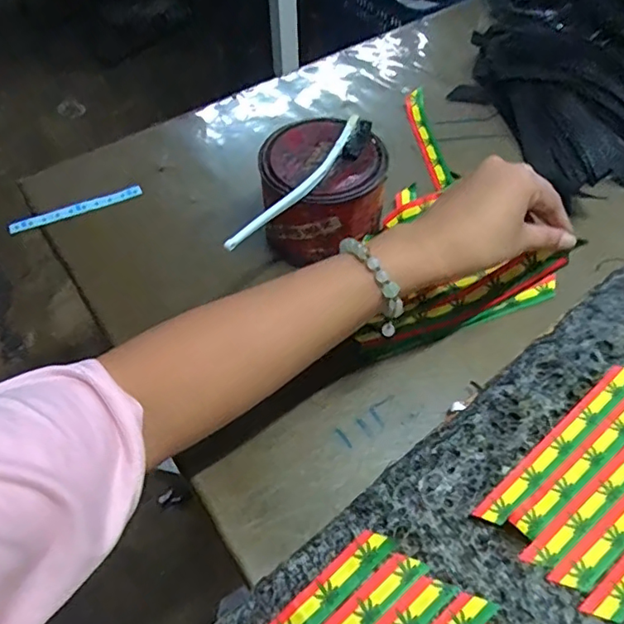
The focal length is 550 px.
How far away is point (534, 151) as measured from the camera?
1.872ft

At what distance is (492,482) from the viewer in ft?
1.213

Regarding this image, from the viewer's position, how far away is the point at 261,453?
394 mm

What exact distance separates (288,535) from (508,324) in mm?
239

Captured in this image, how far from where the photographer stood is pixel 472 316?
17.71 inches

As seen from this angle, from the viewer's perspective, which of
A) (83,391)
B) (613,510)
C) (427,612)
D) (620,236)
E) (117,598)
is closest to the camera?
(83,391)

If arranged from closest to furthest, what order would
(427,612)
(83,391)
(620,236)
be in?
(83,391), (427,612), (620,236)

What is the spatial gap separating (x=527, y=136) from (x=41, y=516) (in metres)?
0.552

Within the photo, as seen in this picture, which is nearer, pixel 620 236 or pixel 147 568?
pixel 620 236

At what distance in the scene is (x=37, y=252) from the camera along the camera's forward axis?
1.446 meters

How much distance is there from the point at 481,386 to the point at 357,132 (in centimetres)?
22.5

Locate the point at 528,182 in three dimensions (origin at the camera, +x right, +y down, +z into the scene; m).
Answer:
(0.139, -0.083, 0.356)

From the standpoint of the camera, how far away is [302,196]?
421 millimetres

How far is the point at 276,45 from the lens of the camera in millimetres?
1449

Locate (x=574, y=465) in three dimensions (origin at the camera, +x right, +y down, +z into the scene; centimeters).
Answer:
(17.7, 10.3, 37.3)

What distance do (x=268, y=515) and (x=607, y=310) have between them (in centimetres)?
31.3

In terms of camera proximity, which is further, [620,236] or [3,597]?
[620,236]

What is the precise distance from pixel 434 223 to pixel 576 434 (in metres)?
0.180

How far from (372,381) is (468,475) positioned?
99 mm

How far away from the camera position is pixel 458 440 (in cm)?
38.7

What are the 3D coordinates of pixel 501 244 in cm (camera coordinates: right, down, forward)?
(12.2, -4.3, 35.6)

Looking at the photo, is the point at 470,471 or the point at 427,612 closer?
the point at 427,612

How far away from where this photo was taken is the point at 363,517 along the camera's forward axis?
1.171ft
